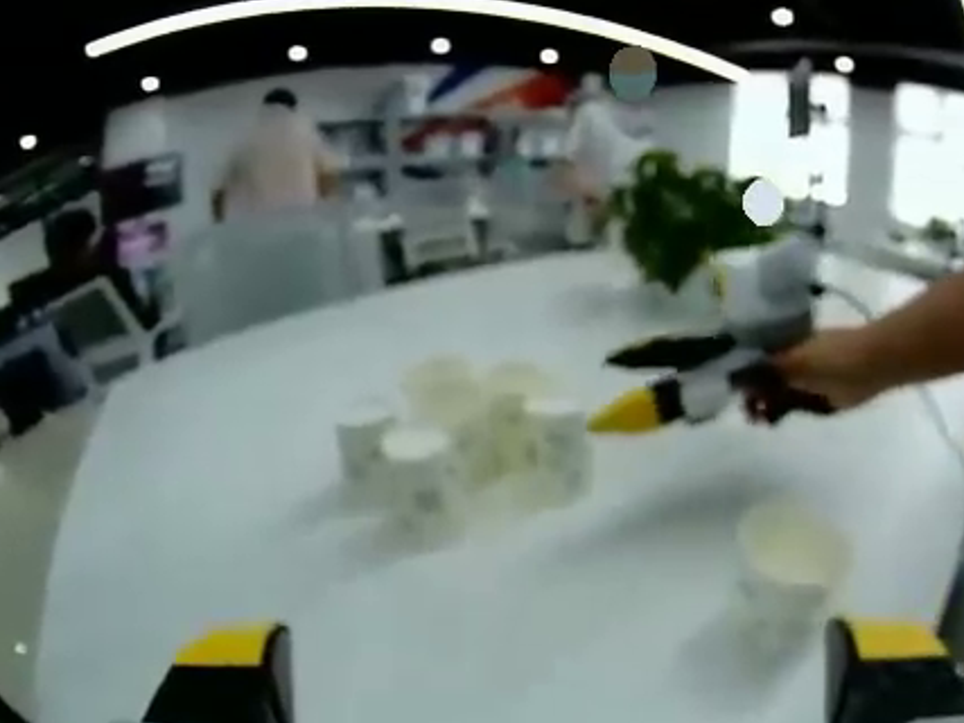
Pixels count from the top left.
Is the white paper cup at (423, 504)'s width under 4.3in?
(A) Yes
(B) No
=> (A)
